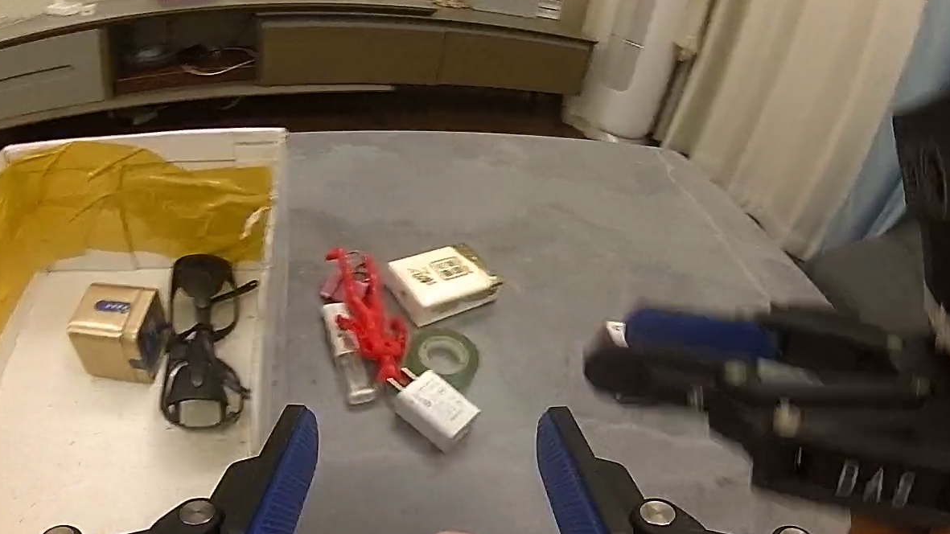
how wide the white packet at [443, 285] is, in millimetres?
71 millimetres
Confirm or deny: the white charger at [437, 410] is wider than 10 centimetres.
No
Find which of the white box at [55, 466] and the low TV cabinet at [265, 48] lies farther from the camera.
The low TV cabinet
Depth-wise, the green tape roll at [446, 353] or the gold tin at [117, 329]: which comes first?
The gold tin
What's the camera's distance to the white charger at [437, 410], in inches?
11.2 inches
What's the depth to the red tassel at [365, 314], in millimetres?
336 millimetres
